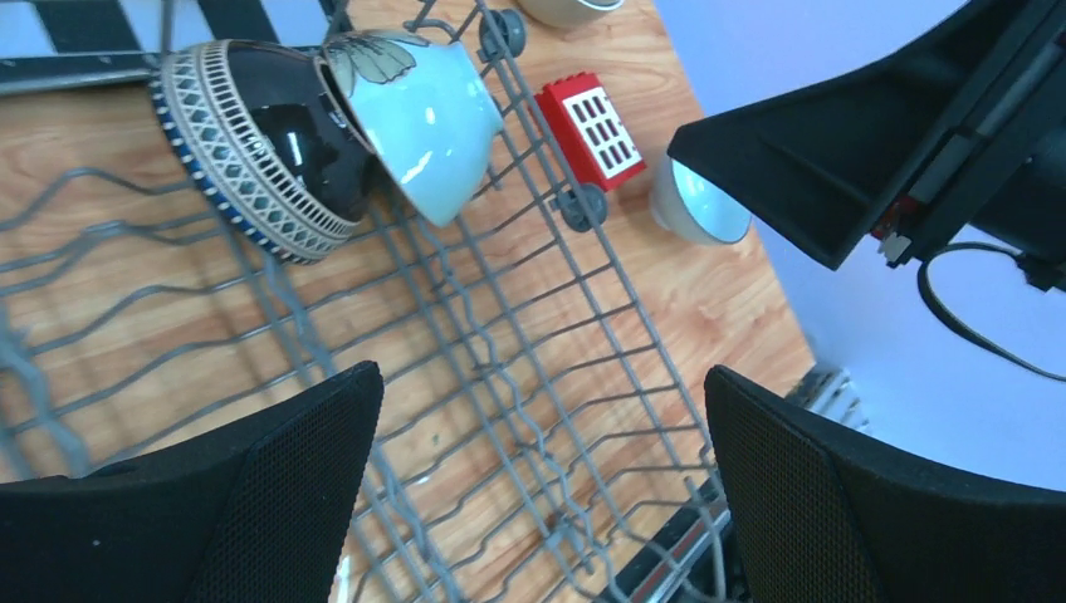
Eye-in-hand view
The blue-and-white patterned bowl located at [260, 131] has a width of 70 mm.
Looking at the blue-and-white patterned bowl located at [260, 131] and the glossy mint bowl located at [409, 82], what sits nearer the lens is the blue-and-white patterned bowl.
